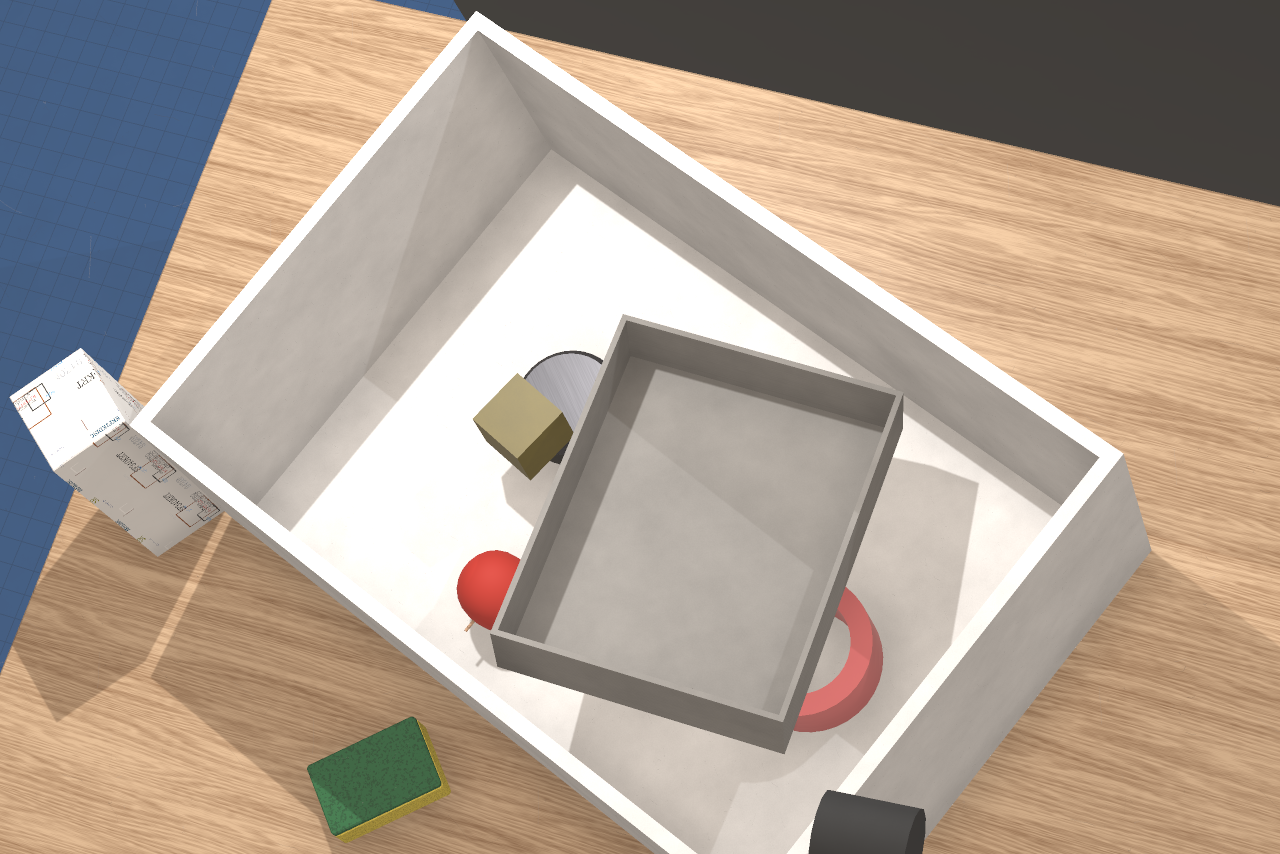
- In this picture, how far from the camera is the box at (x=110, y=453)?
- 2.46 m
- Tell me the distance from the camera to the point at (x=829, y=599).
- 2.35 m
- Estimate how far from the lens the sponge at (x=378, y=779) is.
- 2.49 m
